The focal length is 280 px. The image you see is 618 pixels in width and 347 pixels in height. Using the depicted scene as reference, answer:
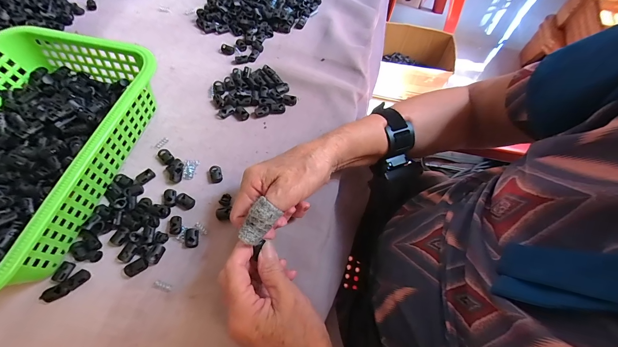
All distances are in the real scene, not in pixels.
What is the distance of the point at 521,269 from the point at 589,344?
0.054 metres

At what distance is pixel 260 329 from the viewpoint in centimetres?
20.5

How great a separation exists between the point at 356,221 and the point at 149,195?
0.896 feet

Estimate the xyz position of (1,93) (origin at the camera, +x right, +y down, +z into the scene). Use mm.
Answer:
(-392, -102, 352)

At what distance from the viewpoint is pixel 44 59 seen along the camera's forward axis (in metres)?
0.375

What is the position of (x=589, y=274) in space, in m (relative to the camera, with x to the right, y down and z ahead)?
(0.171, 0.062, 0.167)

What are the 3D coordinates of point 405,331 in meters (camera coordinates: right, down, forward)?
(0.099, 0.162, 0.282)

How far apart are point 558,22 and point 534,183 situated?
1.460 metres

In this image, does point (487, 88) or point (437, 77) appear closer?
point (487, 88)

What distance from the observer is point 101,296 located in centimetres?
28.0

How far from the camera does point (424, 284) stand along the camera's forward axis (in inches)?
11.00

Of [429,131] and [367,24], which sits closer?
[429,131]

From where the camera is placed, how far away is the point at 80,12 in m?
0.499

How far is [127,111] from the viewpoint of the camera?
0.318 metres

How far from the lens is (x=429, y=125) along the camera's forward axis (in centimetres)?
31.8

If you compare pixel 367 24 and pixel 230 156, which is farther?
pixel 367 24

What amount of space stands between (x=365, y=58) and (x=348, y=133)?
0.784 ft

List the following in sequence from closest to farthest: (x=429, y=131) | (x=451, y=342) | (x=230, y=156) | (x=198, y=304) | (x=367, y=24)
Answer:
(x=451, y=342)
(x=198, y=304)
(x=429, y=131)
(x=230, y=156)
(x=367, y=24)

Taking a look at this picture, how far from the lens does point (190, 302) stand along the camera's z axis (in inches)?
10.96

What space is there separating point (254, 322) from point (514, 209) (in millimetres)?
231

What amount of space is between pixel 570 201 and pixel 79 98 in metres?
0.509

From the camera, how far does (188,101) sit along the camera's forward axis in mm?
400

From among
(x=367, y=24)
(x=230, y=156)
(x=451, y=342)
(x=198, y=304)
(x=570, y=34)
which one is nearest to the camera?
(x=451, y=342)
